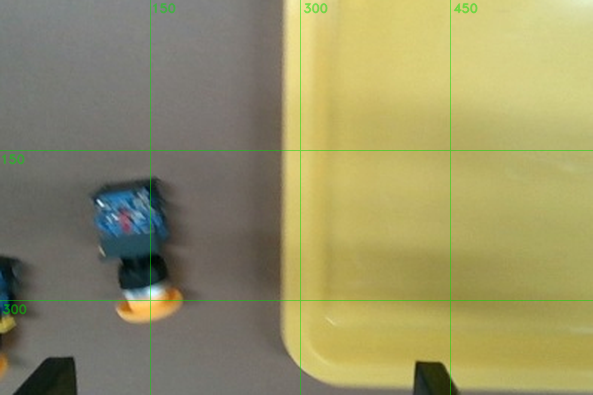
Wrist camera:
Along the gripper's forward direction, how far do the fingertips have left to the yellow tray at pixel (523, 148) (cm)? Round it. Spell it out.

eighteen centimetres

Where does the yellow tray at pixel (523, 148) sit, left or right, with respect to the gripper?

right

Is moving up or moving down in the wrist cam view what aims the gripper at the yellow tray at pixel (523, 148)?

up

